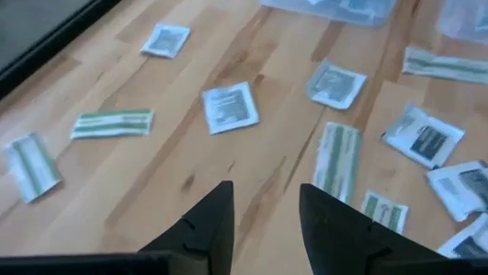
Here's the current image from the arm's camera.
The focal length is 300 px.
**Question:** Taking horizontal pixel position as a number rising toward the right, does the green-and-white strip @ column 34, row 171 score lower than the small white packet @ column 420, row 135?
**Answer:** Yes.

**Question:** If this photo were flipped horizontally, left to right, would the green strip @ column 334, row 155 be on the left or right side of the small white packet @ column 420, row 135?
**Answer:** Right.

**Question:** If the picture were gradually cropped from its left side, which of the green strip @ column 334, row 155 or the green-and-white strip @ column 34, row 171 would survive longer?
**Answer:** The green strip.

